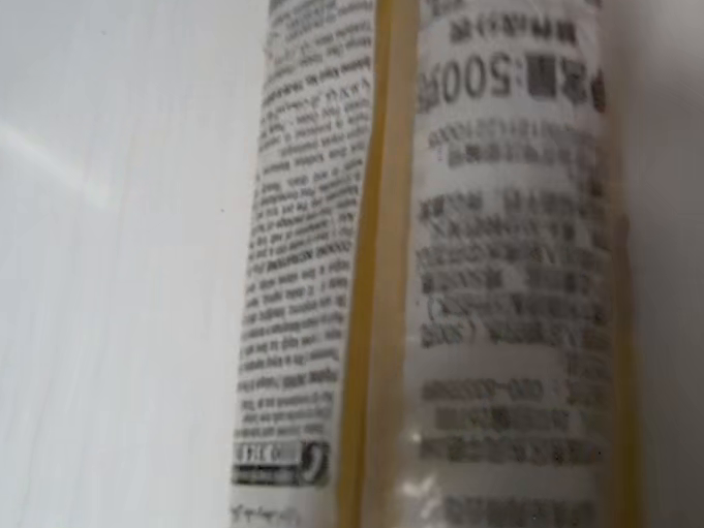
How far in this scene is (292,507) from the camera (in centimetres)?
12.0

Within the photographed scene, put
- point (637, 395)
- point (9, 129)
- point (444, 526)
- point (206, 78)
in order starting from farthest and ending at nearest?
point (9, 129) > point (206, 78) > point (637, 395) > point (444, 526)

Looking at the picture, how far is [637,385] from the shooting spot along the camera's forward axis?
0.418 ft

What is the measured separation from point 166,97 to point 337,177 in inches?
3.38

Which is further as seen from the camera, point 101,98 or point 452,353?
point 101,98

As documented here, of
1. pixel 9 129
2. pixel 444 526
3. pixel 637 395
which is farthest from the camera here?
pixel 9 129

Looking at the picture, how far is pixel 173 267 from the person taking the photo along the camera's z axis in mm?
181

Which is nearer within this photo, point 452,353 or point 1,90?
point 452,353

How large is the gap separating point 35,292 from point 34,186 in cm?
3.1

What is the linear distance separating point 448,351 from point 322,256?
0.039 meters

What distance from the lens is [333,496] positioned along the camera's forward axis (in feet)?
0.373

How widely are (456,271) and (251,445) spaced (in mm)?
55

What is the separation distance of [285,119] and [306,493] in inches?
2.70

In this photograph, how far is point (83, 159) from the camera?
0.203 metres

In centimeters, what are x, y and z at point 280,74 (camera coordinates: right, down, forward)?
(-1.5, -3.8, 14.8)

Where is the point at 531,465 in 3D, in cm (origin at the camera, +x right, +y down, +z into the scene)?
(2.4, 2.4, 9.0)

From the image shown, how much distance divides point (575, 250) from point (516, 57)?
0.029 m

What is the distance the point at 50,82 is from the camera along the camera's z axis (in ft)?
0.714

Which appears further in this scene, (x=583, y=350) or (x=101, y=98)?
(x=101, y=98)

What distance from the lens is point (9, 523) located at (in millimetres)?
183

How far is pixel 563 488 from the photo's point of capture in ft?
0.295

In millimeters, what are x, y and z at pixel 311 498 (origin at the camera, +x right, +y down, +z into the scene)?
(-6, 36, 117)

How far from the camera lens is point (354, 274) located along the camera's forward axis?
121 mm
